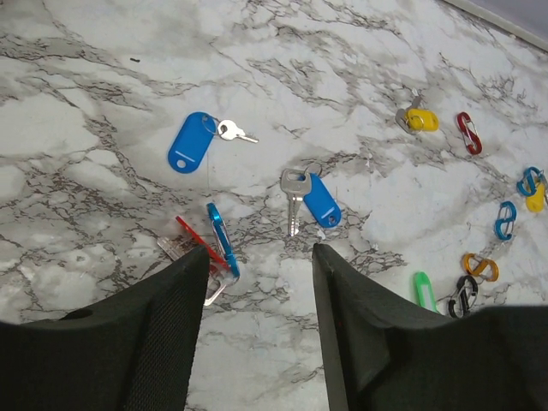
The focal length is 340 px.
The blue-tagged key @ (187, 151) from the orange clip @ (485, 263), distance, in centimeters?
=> 31.3cm
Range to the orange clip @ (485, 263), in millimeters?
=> 342mm
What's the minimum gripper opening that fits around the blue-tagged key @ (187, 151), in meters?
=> 0.022m
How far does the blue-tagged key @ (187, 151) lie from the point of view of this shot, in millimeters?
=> 231mm
